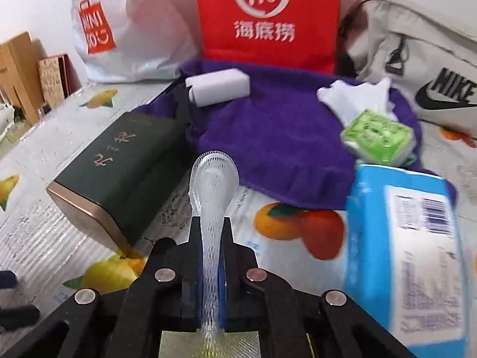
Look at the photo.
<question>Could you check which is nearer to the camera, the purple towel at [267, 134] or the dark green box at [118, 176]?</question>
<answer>The dark green box is in front.</answer>
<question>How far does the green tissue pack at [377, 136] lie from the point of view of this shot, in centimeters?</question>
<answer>Depth: 22 centimeters.</answer>
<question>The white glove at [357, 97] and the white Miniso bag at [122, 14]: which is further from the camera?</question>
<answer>The white Miniso bag is the more distant one.</answer>
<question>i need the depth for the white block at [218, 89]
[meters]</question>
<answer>Maybe 0.34 meters.</answer>
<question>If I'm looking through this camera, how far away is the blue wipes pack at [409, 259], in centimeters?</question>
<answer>Looks like 11 centimeters.</answer>
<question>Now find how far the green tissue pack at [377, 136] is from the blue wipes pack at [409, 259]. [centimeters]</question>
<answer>14 centimeters</answer>
